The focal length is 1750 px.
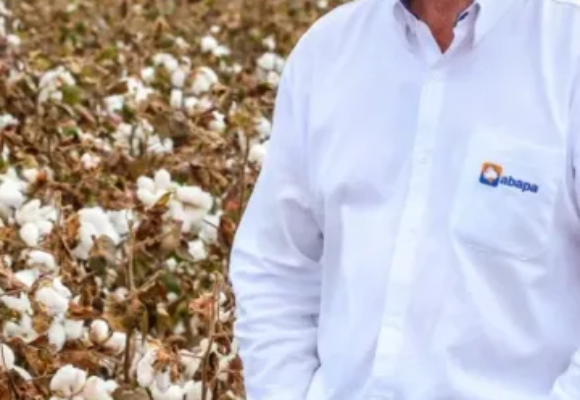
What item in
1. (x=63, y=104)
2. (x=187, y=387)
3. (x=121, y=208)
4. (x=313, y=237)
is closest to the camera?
(x=313, y=237)

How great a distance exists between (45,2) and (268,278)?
10.3m

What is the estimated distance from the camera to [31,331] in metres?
4.08

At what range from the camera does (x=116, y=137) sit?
661 cm

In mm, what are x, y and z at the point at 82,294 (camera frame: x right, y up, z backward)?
(-493, -224, -4218)

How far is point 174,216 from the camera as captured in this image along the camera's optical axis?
4.71 m

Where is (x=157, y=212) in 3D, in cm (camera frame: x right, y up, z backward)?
(-33, -3, -437)

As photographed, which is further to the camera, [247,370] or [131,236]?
[131,236]

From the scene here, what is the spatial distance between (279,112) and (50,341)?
806 millimetres

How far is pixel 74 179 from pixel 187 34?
585cm

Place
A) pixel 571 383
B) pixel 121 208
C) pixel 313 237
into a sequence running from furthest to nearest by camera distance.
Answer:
pixel 121 208 → pixel 313 237 → pixel 571 383

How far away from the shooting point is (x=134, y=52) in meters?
9.23

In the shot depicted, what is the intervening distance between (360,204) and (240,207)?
194cm

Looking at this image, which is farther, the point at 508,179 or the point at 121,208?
the point at 121,208

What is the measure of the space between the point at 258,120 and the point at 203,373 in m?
2.59

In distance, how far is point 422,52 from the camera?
3026mm

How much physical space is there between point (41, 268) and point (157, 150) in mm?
2199

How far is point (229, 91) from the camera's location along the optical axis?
637cm

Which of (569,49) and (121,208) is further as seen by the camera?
(121,208)

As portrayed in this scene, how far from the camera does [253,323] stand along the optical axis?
3263 millimetres

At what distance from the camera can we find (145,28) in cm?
1091

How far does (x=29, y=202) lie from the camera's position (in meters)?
4.87

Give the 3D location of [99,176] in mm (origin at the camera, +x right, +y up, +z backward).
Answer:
(-575, 71, -5314)
